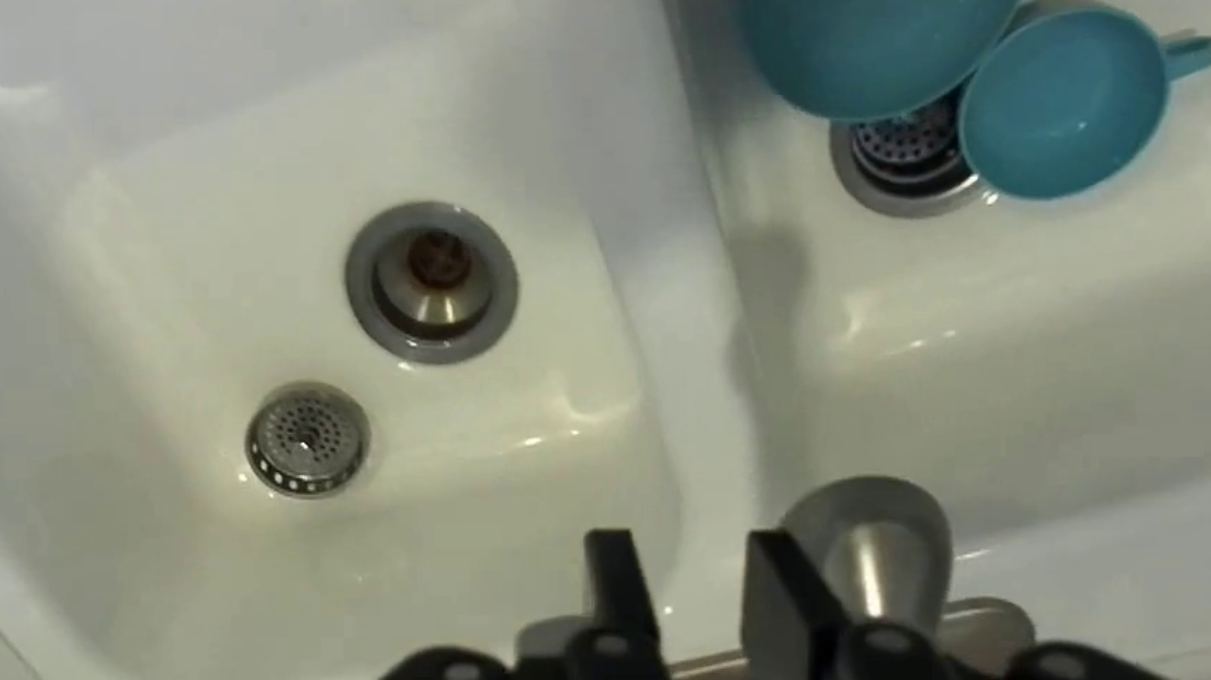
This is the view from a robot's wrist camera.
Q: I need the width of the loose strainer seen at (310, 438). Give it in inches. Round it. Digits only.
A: 3
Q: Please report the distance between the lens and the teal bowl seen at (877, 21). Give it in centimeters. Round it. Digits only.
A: 54
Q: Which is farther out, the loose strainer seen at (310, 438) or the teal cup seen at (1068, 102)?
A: loose strainer
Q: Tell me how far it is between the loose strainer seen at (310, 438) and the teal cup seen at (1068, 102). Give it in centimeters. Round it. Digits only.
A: 51
